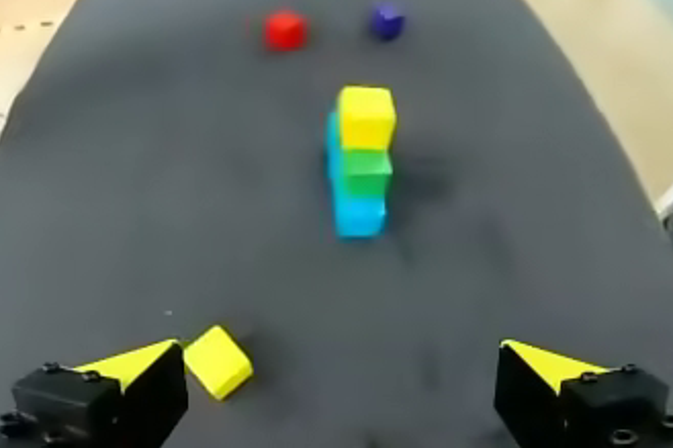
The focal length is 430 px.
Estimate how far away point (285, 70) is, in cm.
42.3
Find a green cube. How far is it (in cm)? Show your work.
Position in the image: (365, 168)
Edges: (340, 173), (391, 173)
Apparent size = 391 - 340 = 51 px
True size: about 3.4 cm
Depth = focal length * true size / apparent size = 430 * 3.4 / 51 = 28.7 cm
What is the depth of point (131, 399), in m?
0.073
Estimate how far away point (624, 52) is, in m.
2.120
